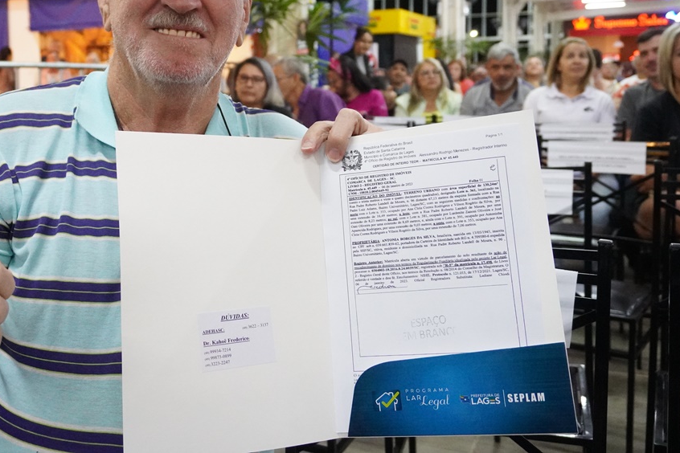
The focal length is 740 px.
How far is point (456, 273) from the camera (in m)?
0.74
